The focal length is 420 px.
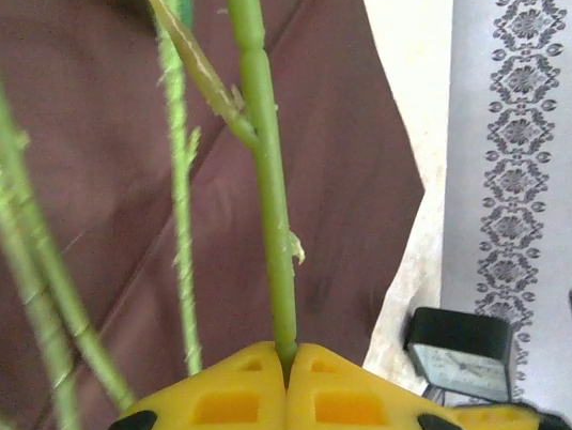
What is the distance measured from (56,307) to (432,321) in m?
0.382

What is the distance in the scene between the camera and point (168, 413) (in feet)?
0.210

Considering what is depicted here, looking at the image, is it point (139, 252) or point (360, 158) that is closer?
point (139, 252)

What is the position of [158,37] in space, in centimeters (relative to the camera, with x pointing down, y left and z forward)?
(-7.2, 5.2, 16.9)

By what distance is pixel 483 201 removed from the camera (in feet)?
1.784

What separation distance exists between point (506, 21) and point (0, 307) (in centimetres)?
55.4

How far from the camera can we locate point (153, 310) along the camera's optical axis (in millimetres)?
184

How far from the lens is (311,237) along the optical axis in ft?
0.930

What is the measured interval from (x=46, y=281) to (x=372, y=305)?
0.958 feet

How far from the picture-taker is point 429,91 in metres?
0.438

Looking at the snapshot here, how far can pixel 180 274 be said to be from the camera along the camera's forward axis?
0.634ft

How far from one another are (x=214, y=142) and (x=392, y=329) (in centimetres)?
31.1

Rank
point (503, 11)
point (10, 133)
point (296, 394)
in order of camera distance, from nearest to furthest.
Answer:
point (296, 394) → point (10, 133) → point (503, 11)

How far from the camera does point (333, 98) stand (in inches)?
11.21

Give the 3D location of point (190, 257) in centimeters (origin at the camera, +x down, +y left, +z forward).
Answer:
(2.0, 4.5, 19.8)

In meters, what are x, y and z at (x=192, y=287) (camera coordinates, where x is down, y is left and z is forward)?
(0.034, 0.044, 0.200)

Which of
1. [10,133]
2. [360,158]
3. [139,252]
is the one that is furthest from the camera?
[360,158]

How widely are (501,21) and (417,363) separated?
0.408 metres

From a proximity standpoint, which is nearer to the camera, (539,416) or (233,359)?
(233,359)

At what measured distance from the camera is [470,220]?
1.833 feet

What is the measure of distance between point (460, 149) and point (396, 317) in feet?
0.809

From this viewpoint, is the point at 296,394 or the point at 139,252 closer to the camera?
the point at 296,394

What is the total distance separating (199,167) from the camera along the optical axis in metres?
0.195
